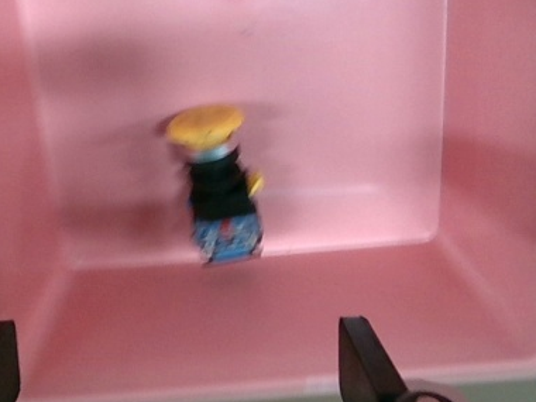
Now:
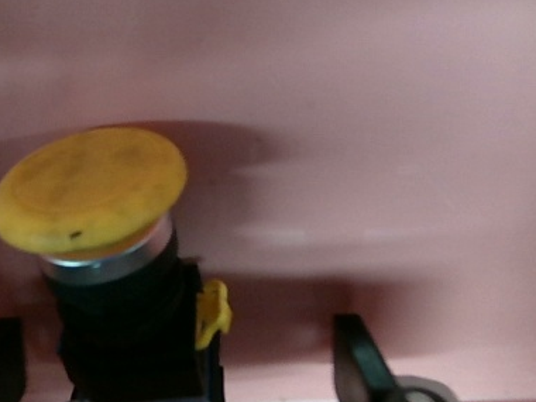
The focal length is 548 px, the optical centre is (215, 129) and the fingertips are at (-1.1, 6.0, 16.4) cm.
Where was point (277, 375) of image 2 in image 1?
[284, 238]
